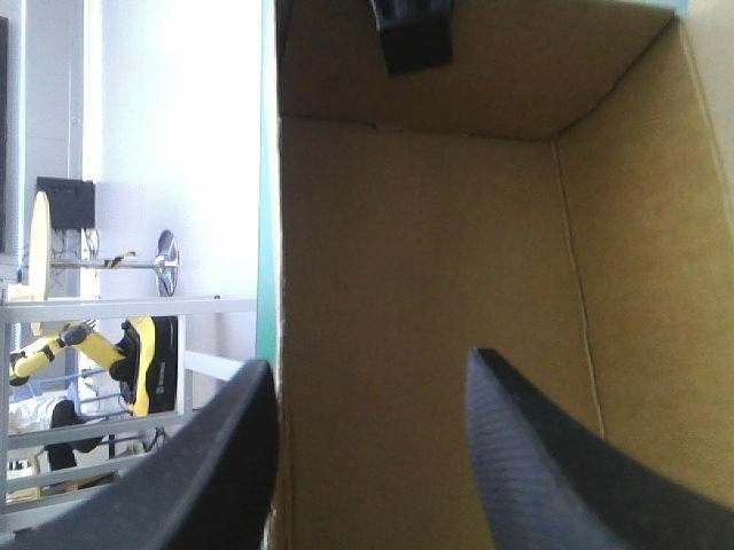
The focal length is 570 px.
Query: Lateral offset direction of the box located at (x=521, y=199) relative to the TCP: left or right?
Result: right
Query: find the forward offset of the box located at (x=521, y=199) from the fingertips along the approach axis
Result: 127 millimetres
